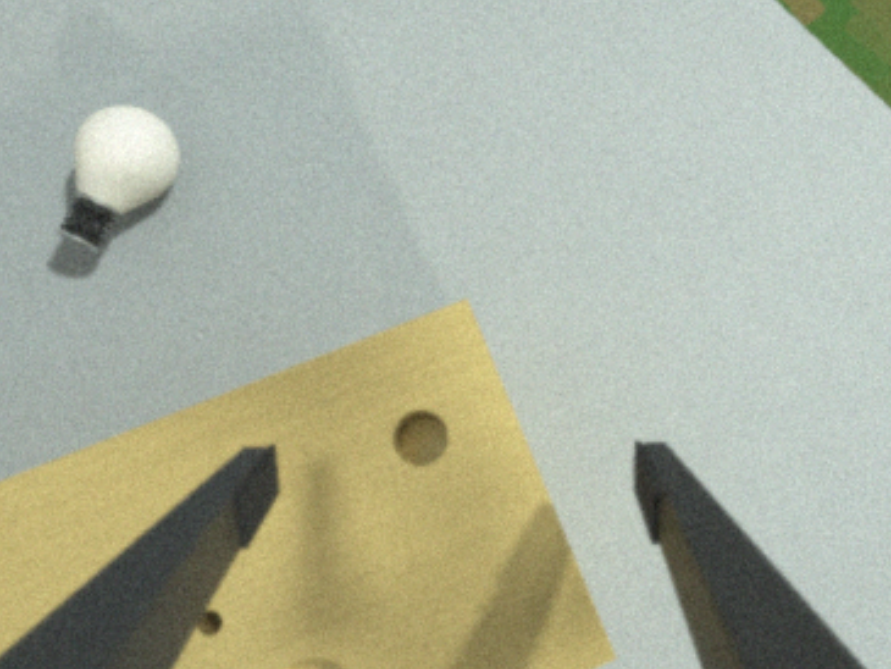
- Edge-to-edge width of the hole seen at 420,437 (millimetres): 13
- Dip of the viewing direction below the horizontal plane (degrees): 78
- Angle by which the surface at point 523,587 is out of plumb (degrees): 90
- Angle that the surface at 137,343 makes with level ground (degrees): 0
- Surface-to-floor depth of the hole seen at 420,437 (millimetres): 22
